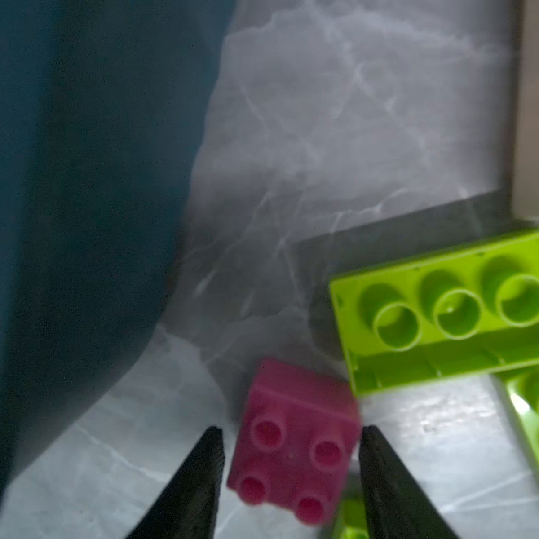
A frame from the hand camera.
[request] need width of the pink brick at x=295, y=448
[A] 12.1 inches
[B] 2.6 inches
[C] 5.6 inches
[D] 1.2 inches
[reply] D
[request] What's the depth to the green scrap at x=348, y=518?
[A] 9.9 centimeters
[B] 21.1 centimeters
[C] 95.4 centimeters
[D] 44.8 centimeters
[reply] A
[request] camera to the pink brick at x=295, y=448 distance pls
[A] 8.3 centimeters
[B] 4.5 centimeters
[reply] A
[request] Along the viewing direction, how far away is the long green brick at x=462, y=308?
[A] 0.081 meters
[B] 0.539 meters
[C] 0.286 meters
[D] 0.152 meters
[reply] A
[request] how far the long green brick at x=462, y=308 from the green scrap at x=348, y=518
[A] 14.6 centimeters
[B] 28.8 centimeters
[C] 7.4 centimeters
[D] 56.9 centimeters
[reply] C
